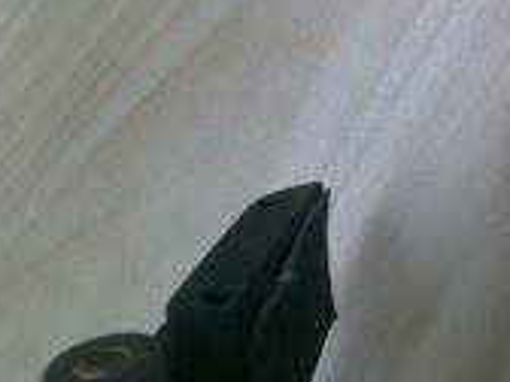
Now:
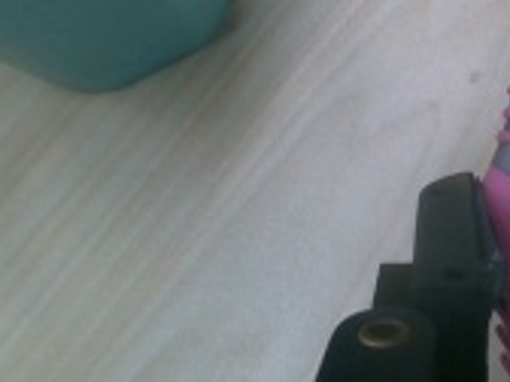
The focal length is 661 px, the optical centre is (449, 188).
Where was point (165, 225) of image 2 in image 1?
out of view
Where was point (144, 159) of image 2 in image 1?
out of view
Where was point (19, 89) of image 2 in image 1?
out of view
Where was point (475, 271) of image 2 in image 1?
on the gripper
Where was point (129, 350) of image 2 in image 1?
[158, 43]
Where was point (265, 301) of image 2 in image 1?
out of view
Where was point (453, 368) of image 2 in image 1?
on the gripper
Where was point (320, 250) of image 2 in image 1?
out of view
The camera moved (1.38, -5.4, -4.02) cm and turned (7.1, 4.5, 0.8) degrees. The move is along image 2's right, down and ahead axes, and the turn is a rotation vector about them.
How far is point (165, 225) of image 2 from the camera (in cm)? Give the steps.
Same point in image 1: out of view, so can't triangulate
Estimated depth ≈ 17.7 cm
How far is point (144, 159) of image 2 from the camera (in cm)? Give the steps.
Same point in image 1: out of view, so can't triangulate
Estimated depth ≈ 18.1 cm
